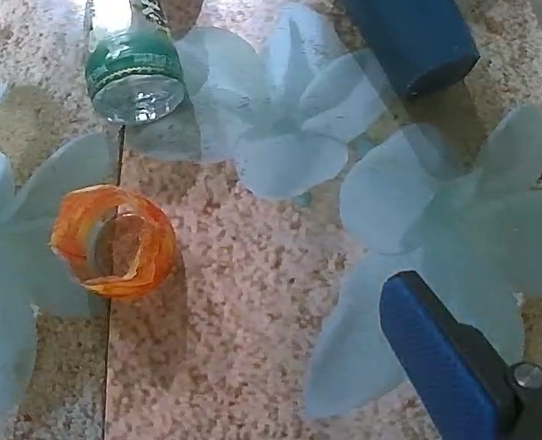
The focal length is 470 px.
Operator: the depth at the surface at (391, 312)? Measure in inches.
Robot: About 4.6 inches
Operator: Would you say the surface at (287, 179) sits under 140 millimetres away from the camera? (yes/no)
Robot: No
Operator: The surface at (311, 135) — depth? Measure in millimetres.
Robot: About 306 millimetres
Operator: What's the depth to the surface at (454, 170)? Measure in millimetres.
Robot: About 294 millimetres
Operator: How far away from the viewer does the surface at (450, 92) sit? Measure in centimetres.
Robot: About 30.5 centimetres
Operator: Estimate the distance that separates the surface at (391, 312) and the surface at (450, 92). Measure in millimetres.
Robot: About 238 millimetres
